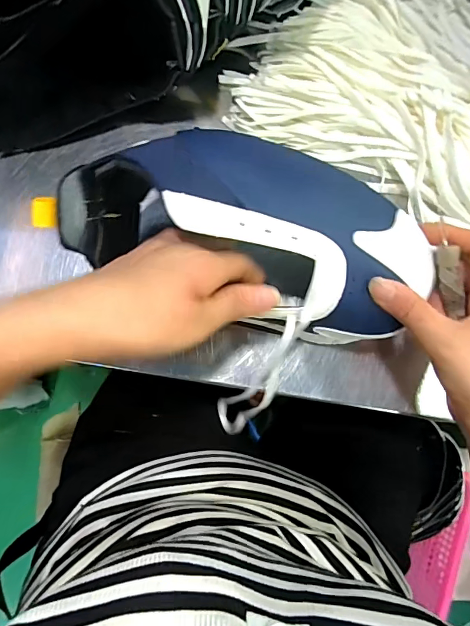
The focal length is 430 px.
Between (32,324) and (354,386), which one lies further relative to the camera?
(354,386)

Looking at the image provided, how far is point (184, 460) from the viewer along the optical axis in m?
0.395

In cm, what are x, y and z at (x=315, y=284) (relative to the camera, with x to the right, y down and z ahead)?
(5.1, -1.8, 27.0)

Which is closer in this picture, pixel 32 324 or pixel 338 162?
pixel 32 324

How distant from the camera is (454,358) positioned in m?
0.246

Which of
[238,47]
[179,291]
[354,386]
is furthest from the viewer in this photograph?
[238,47]

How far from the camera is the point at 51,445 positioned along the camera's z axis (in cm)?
52.9

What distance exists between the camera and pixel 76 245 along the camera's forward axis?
27.0 cm

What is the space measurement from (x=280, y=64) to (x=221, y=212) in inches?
7.64

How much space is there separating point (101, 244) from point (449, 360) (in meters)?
0.228

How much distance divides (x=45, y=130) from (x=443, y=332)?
1.114 ft

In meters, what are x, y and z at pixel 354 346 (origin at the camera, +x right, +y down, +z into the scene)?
(0.098, 0.028, 0.352)

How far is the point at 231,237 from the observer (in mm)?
252

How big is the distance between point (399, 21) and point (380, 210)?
202 mm

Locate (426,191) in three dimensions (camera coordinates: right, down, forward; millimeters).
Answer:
(159, -101, 356)

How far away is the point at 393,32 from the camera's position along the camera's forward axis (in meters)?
0.357

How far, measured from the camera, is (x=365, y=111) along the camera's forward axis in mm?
354

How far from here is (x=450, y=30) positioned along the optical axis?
370 mm

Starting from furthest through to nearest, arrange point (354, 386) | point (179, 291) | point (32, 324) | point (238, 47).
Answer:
point (238, 47), point (354, 386), point (179, 291), point (32, 324)

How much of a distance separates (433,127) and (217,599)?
1.173 feet

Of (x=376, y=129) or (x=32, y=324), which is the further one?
(x=376, y=129)

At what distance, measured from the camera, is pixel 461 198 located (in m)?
0.342

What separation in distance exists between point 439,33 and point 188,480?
442 mm
